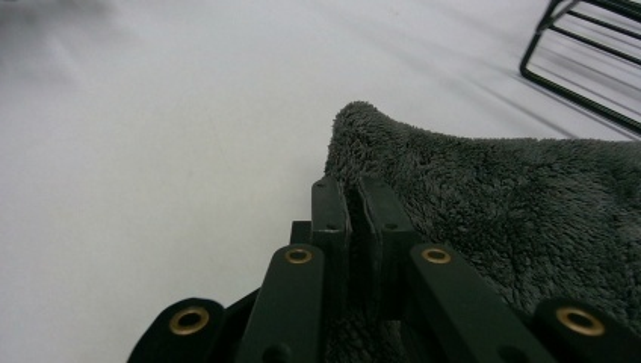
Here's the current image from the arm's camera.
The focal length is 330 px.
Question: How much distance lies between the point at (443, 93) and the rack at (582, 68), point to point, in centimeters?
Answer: 8.8 cm

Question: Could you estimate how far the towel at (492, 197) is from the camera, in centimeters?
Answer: 13.0 cm

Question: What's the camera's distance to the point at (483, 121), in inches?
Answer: 7.2 in

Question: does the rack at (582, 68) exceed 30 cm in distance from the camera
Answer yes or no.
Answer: no

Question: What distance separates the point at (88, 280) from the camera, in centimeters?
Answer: 15.3 cm

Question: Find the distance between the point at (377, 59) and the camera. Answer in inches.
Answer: 8.7 in

